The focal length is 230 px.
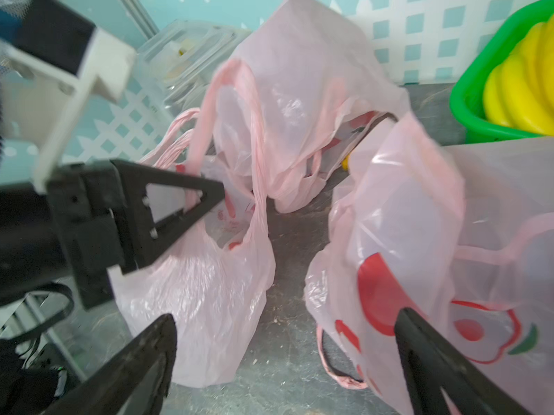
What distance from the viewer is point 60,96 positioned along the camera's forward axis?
0.426 feet

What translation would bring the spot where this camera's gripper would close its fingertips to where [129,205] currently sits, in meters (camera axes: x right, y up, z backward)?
(-0.094, 0.050, -0.049)

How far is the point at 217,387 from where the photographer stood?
33.4 centimetres

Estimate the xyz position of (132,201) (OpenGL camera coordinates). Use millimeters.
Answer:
(-89, 4, -147)

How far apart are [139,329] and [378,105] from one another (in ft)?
1.134

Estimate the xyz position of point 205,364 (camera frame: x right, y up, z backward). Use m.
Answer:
(-0.065, -0.134, -0.218)

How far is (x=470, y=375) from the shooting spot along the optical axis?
63 mm

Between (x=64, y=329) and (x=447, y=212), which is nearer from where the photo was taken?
(x=447, y=212)

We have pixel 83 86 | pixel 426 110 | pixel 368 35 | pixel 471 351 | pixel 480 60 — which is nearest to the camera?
pixel 83 86

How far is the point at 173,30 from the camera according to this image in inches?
21.86

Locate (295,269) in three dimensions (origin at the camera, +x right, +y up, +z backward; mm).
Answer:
(30, -94, -378)

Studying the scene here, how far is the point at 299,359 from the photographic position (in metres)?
0.312

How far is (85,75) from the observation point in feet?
0.427

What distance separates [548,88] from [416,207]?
305mm

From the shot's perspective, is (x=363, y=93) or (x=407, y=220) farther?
(x=363, y=93)

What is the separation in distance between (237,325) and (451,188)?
0.204 metres

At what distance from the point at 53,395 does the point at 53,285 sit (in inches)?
16.54

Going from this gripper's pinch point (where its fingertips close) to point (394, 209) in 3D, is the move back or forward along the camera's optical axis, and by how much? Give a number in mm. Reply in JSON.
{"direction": "forward", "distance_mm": 46}

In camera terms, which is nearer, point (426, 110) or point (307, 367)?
point (307, 367)

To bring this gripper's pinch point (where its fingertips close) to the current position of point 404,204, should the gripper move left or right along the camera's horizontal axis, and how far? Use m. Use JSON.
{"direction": "right", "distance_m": 0.075}

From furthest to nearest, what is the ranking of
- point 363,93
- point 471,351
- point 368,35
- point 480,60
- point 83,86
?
point 368,35, point 480,60, point 363,93, point 471,351, point 83,86

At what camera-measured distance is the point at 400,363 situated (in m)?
0.146

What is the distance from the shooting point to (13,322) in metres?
0.570

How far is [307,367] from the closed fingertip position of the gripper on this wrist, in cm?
25.6

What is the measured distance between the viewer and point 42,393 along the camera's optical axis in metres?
0.388

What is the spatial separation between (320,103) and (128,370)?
280 millimetres

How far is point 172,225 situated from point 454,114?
356 mm
